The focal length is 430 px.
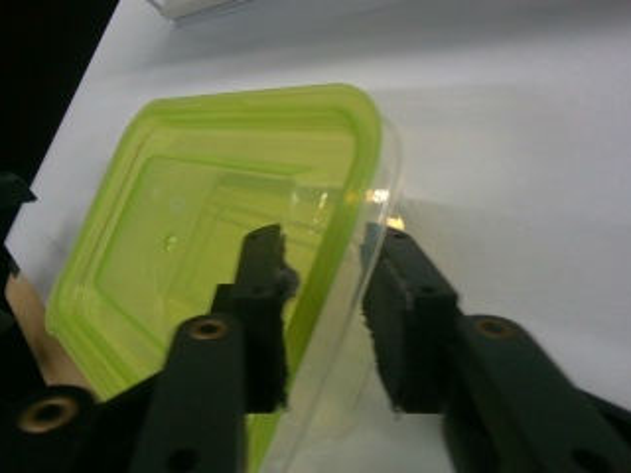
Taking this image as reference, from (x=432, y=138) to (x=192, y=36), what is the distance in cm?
23.4

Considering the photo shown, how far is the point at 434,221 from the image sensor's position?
14.1 cm

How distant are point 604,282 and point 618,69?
0.059 metres

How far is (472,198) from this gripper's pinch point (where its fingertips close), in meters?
0.055

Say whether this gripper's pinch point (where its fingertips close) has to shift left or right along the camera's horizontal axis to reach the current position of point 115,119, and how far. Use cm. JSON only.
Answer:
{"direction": "left", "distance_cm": 17.3}

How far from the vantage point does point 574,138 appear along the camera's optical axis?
12.2 cm

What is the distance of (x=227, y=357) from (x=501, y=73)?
0.129 meters

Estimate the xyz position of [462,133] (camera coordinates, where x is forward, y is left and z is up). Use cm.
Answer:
(14.5, -4.8, 3.4)

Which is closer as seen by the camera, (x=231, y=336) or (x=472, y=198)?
(x=231, y=336)

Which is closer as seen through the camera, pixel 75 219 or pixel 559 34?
pixel 559 34

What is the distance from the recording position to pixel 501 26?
148 mm

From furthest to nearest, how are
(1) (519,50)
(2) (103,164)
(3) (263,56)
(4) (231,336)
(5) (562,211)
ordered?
(2) (103,164) > (3) (263,56) > (1) (519,50) > (5) (562,211) > (4) (231,336)

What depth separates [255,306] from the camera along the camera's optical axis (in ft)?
0.242

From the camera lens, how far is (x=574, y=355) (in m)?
0.107

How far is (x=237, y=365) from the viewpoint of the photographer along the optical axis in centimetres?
6.2

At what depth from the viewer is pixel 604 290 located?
0.352 ft

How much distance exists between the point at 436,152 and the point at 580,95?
0.042m

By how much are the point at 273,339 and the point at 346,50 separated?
0.159 m

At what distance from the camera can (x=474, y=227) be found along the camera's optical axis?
0.434 feet

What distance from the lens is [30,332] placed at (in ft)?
1.229

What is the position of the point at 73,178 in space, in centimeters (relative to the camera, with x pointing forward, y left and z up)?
(37.7, 22.1, 5.3)

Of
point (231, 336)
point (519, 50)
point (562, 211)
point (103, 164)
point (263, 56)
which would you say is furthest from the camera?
point (103, 164)

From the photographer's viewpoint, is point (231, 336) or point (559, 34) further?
point (559, 34)

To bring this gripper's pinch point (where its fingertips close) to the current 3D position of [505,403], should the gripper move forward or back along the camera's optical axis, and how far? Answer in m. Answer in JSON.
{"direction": "back", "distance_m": 0.058}

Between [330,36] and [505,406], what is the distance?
19.2cm

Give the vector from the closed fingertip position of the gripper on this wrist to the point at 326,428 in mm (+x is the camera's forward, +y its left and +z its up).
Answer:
(15, -2, -51)

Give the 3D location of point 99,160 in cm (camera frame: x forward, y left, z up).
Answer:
(35.0, 18.3, 6.4)
